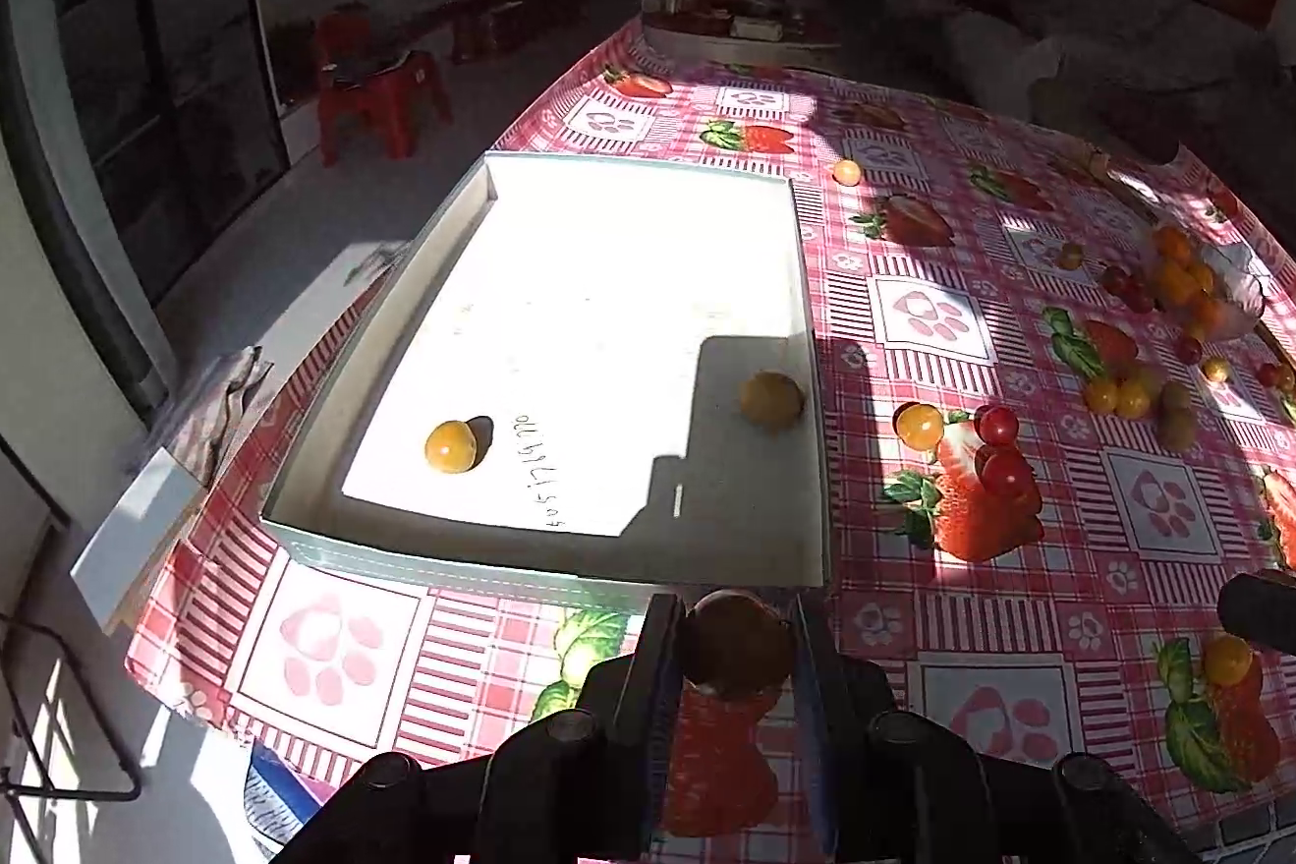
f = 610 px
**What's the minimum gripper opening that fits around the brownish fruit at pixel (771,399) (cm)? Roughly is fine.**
About 3 cm.

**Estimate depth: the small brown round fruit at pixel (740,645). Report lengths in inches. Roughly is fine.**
I'd say 4 in.

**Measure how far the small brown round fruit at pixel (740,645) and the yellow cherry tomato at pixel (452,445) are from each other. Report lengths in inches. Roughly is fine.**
I'd say 6 in.

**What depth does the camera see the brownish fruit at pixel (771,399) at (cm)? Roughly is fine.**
Looks like 25 cm.

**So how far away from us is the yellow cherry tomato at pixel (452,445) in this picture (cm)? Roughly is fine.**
Looks like 22 cm.

